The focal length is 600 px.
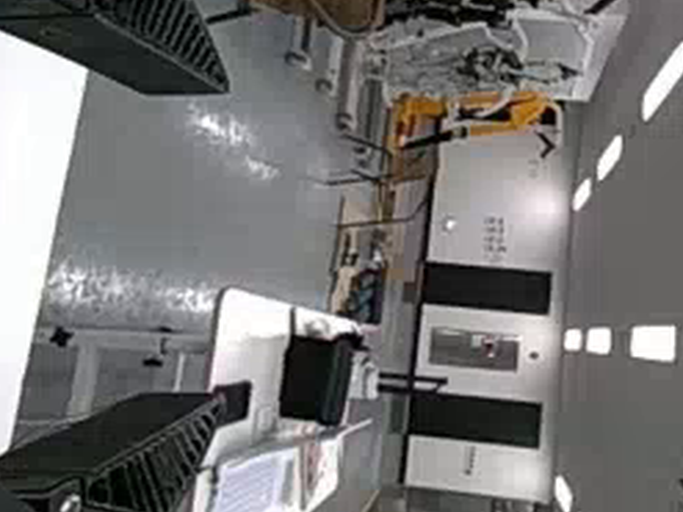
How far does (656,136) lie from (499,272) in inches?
174.25

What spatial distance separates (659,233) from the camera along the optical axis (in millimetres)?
4992

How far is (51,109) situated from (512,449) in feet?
32.072

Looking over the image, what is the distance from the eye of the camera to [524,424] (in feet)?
30.585

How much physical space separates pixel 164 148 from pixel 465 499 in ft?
28.432

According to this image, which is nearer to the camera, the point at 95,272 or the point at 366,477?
the point at 95,272

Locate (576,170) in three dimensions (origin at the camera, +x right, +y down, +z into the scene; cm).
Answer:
(376.1, -137.8, 911.1)

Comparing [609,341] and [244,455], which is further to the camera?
[609,341]

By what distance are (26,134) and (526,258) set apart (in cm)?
927.6

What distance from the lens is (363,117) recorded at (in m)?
5.039

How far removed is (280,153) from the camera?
3387 mm

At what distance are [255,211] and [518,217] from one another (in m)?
6.992

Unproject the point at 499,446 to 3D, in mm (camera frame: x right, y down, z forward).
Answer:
(2537, 3071, 9380)

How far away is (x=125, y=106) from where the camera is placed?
2.043m

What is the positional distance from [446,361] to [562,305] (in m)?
2.089

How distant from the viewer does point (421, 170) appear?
458.8cm

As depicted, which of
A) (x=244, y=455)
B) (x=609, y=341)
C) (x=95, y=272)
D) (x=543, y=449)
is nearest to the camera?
(x=244, y=455)

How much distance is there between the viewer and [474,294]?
954.6 centimetres

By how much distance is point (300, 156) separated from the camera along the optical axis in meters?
3.689

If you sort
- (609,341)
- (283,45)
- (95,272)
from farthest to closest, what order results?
(609,341), (283,45), (95,272)

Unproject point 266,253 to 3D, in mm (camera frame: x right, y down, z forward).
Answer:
(-386, -17, 3340)

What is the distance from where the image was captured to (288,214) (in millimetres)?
3619
